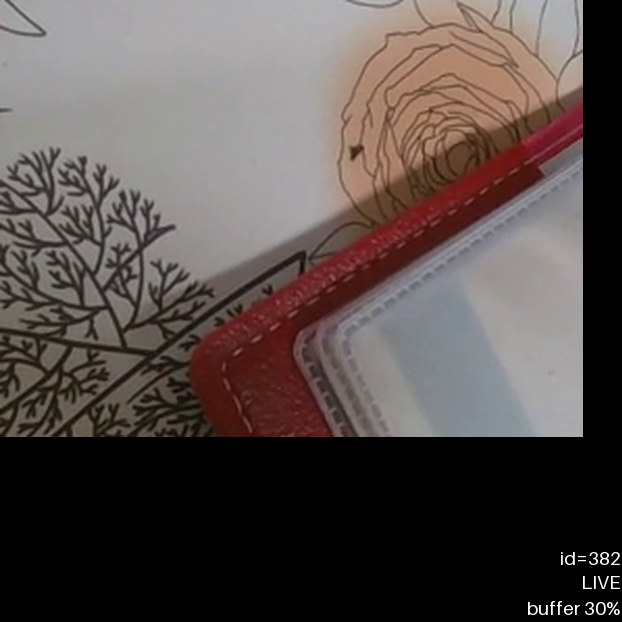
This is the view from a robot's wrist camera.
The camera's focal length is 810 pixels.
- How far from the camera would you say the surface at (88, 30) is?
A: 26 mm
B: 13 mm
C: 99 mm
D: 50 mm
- C: 99 mm
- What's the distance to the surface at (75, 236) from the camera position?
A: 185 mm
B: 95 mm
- B: 95 mm
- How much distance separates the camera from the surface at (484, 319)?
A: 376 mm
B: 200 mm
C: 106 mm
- C: 106 mm
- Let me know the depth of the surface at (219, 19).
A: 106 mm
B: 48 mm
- A: 106 mm
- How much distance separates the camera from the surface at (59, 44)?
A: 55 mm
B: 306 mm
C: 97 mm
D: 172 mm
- C: 97 mm
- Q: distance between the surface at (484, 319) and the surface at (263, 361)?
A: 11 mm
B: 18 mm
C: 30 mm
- C: 30 mm
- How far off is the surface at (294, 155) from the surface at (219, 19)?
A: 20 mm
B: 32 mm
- A: 20 mm
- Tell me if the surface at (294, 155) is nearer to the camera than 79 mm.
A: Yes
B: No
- B: No
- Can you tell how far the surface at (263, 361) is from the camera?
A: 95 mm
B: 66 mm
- A: 95 mm
